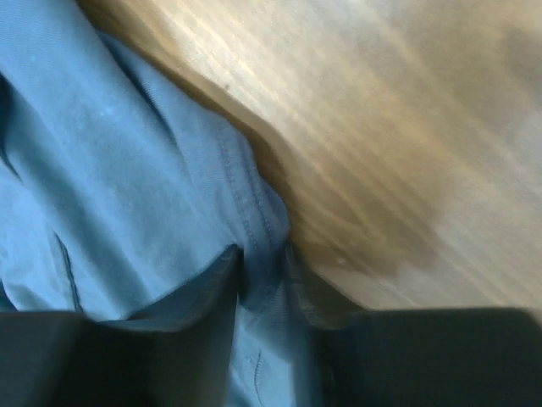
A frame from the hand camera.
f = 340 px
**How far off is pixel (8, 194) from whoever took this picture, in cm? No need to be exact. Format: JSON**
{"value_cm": 22}

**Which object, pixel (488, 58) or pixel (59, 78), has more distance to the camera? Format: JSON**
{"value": "pixel (59, 78)"}

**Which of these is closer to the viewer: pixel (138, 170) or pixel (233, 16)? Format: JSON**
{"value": "pixel (233, 16)"}

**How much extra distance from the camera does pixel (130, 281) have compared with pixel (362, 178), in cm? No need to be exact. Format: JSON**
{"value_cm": 7}

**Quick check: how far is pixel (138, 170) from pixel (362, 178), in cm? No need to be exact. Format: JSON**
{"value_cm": 10}

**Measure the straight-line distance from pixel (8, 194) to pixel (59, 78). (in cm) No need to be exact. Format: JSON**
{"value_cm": 12}

